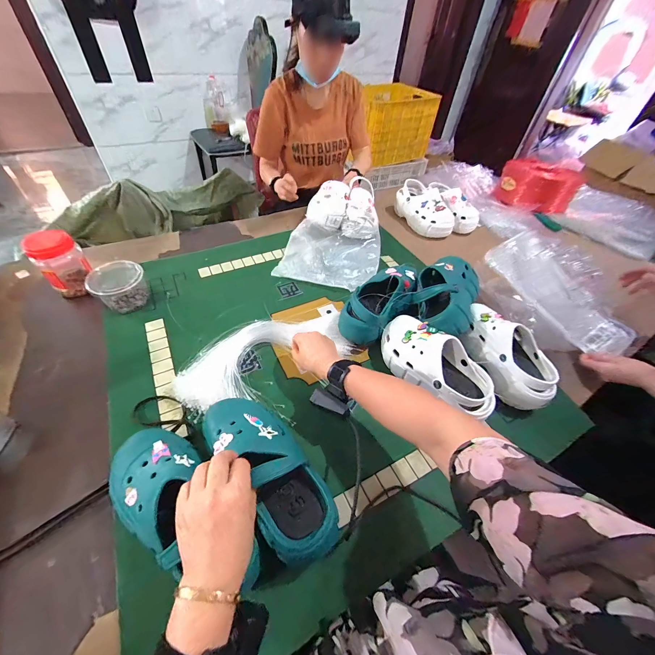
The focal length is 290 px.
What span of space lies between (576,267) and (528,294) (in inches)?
4.15

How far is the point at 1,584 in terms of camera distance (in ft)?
1.267

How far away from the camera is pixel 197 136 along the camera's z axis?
2138mm

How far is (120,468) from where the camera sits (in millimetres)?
406

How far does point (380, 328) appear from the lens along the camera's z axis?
61.7cm

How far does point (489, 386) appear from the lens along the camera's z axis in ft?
1.736

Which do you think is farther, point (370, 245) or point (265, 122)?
point (265, 122)

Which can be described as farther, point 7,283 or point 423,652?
point 7,283

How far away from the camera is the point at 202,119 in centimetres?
223.3

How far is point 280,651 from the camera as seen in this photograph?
14.06 inches

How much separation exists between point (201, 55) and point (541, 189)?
2.278 metres

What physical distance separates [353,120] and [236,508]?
119.6 cm

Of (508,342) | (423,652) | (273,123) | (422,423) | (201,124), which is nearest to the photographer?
(423,652)

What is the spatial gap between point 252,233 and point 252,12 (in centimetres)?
193.6

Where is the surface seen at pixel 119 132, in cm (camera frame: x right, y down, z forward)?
(-148.2, -138.6, 206.6)

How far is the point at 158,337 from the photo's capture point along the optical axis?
0.653 metres

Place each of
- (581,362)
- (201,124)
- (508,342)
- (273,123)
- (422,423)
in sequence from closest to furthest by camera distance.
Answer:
(422,423) → (508,342) → (581,362) → (273,123) → (201,124)

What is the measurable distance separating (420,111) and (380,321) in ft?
6.636

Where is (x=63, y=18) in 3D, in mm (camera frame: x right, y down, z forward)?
(-1469, -1719, 1615)

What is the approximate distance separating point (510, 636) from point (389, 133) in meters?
2.440

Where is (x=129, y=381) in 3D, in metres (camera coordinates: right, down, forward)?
(-0.394, 0.108, 0.576)

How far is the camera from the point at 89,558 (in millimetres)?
409

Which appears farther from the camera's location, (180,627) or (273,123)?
(273,123)
